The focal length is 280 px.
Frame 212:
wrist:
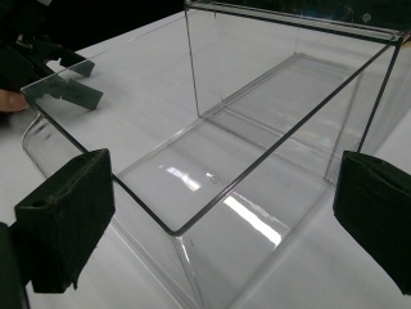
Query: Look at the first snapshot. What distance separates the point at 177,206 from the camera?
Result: 21.3 cm.
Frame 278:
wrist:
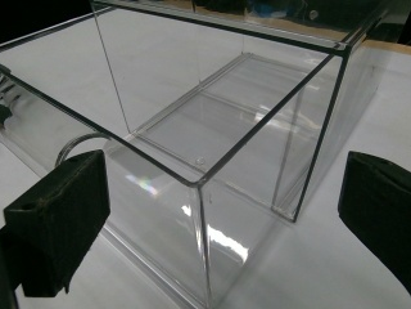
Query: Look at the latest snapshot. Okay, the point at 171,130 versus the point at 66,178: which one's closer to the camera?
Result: The point at 66,178.
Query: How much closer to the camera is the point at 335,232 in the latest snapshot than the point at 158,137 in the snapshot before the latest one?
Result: 10.7 cm.
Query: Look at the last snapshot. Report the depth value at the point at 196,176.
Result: 20.9 cm.
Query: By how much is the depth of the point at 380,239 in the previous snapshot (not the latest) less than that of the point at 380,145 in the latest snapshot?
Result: 14.8 cm.
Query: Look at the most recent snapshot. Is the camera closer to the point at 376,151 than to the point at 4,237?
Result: No.
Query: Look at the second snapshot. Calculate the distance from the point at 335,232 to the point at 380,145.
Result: 9.8 cm.
